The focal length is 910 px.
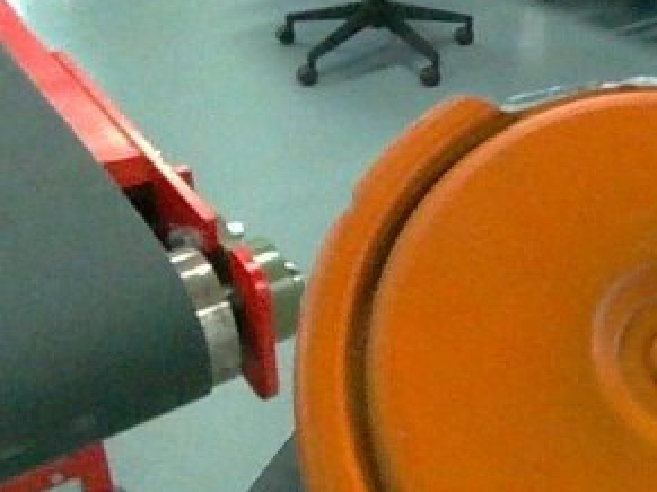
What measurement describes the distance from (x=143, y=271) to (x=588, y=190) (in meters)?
0.480

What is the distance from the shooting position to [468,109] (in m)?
0.069

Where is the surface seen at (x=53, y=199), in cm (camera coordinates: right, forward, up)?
(-16.9, 59.1, 3.0)

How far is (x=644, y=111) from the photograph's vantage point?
0.064m

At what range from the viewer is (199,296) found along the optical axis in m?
0.529

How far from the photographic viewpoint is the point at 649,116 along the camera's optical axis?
64 millimetres

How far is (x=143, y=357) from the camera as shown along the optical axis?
0.507m

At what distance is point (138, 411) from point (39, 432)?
0.052 m

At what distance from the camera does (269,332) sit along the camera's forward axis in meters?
0.527

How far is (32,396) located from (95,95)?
1.091 feet

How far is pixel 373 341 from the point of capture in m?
0.068

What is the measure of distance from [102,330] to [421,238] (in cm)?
45.4

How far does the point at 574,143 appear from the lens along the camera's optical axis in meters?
0.065

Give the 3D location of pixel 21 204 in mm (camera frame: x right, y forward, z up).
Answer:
(-187, 588, 26)

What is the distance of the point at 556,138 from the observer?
66mm

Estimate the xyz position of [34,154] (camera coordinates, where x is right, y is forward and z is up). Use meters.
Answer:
(-0.197, 0.645, 0.063)
